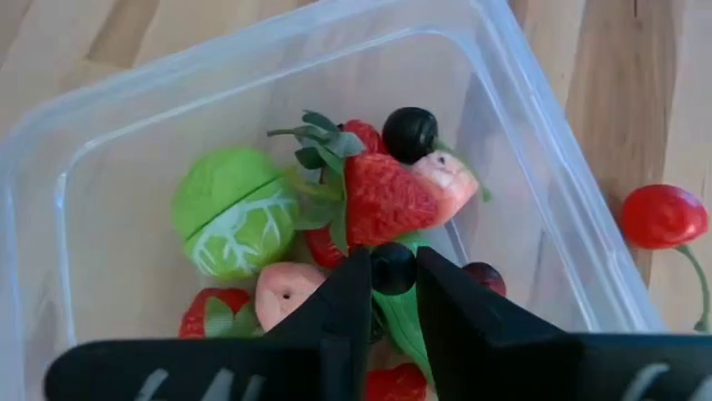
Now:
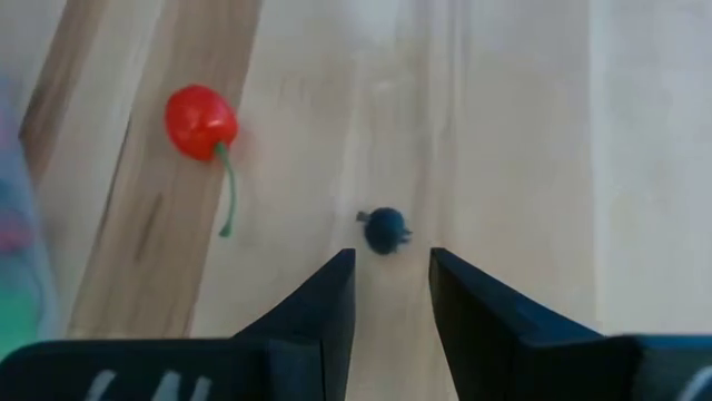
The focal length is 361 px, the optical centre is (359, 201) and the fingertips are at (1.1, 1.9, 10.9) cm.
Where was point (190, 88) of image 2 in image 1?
[658, 190]
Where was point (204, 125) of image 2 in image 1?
[682, 229]
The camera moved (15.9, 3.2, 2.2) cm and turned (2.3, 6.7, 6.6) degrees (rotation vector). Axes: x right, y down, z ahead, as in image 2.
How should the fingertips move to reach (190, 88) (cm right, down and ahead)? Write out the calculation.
Match in image 1: (658, 190)
Lens distortion: small
With the camera's turn undone = (658, 190) rotated by (-2.3, -6.7, -6.6) degrees = (590, 176)
Parallax in x = 590 - 190 = 400 px
Pixels from centre = 590 - 359 = 231 px
Depth = (focal length * move right - pixels from centre * move ahead) / parallax = (361 * 15.9 - 231 * 2.2) / 400 = (5739.9 - 508.2) / 400 = 5231.7 / 400 = 13.1 cm
Right of the camera = (x - centre x) * depth / focal length = (190 - 359) * 13.1 / 361 = -6.1 cm
Down from the camera = (y - centre y) * depth / focal length = (88 - 201) * 13.1 / 361 = -4.1 cm
From the fingertips = (right, down, depth) - fingertips = (-6.1, -4.1, 13.1) - (1.1, 1.9, 10.9) = (-7.2, -6.0, 2.2) cm
If I closed now, would that point be between the fingertips? no
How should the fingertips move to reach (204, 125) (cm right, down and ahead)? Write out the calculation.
Match in image 1: (682, 229)
Lens distortion: small
With the camera's turn undone = (682, 229) rotated by (-2.3, -6.7, -6.6) degrees = (615, 209)
Parallax in x = 615 - 204 = 411 px
Pixels from centre = 615 - 359 = 256 px
Depth = (focal length * move right - pixels from centre * move ahead) / parallax = (361 * 15.9 - 256 * 2.2) / 411 = (5739.9 - 563.2) / 411 = 5176.7 / 411 = 12.6 cm
Right of the camera = (x - centre x) * depth / focal length = (204 - 359) * 12.6 / 361 = -5.4 cm
Down from the camera = (y - centre y) * depth / focal length = (125 - 201) * 12.6 / 361 = -2.7 cm
From the fingertips = (right, down, depth) - fingertips = (-5.4, -2.7, 12.6) - (1.1, 1.9, 10.9) = (-6.5, -4.6, 1.7) cm
If I closed now, would that point be between the fingertips? no
